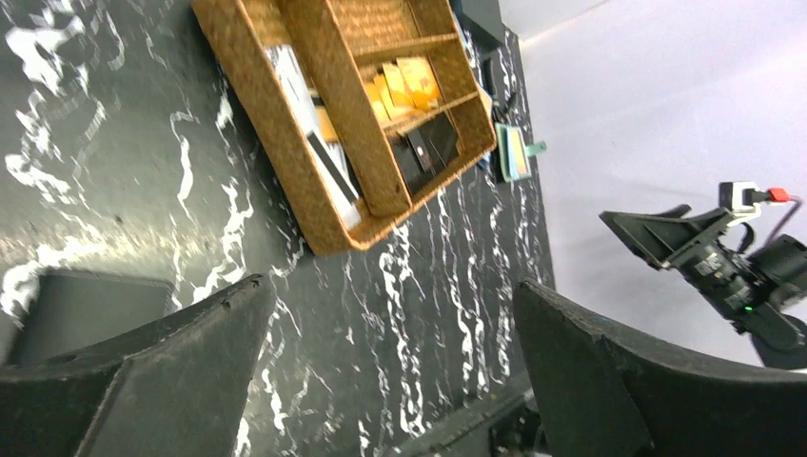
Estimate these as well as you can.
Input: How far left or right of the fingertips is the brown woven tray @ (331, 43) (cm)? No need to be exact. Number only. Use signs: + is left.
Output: 6
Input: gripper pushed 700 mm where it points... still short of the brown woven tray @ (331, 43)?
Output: no
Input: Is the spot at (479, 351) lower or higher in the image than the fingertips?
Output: lower
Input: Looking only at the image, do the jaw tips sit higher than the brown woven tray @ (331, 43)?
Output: no
